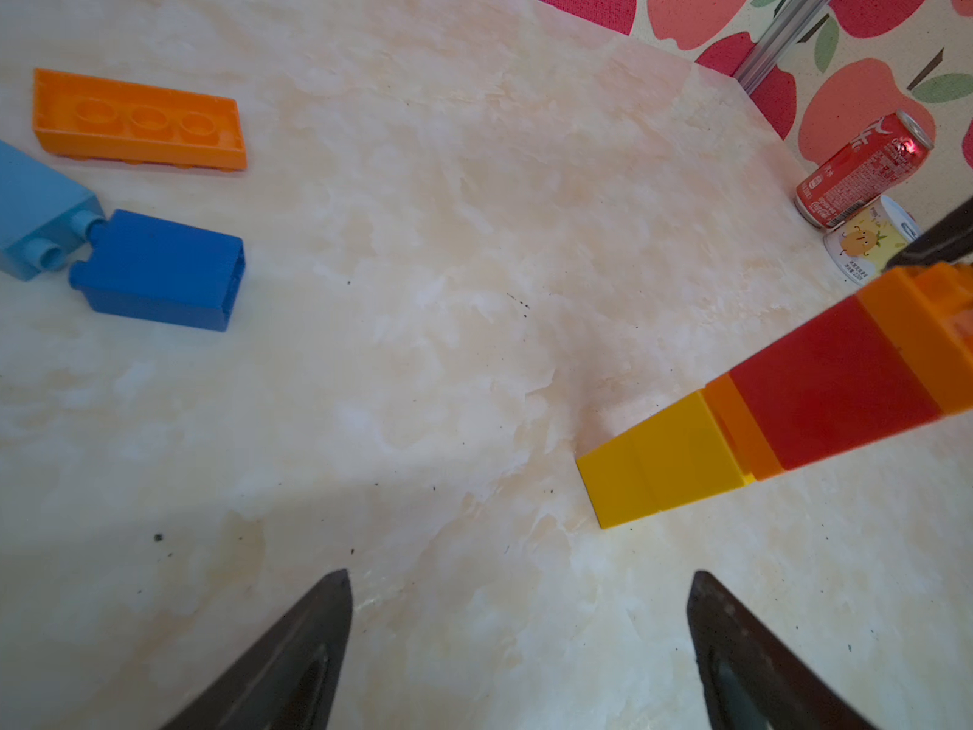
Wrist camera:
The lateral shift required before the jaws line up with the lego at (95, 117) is 166 mm left.
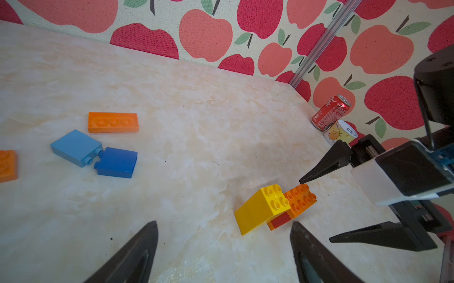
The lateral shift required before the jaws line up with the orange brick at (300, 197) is 116 mm right.
